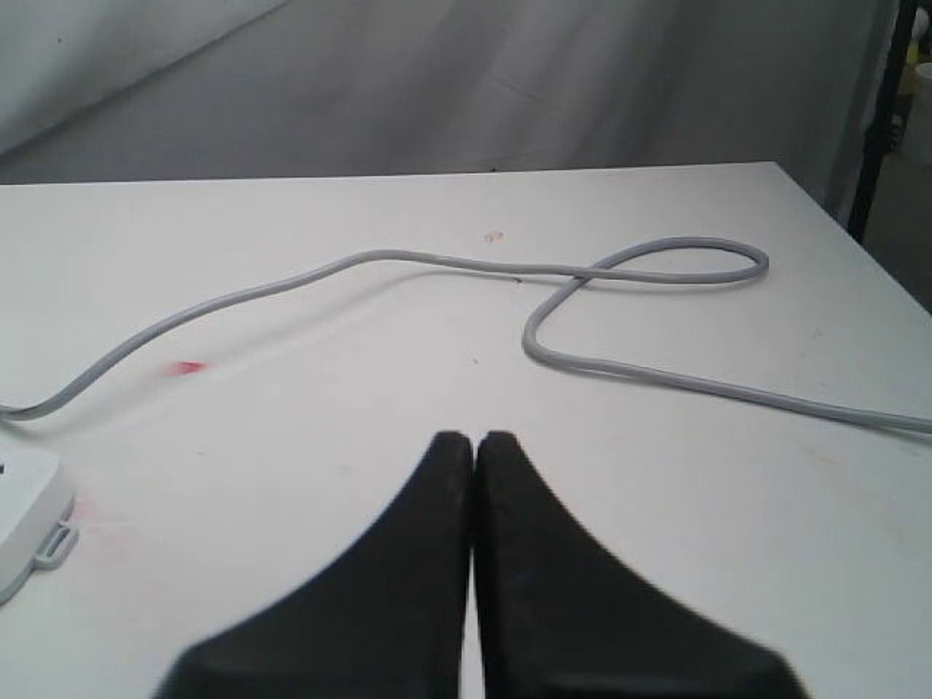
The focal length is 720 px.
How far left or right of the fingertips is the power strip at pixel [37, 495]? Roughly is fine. Left 175 mm
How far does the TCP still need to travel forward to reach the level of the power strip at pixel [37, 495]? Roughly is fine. Around 156 mm
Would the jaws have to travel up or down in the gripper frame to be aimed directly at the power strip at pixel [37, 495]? Down
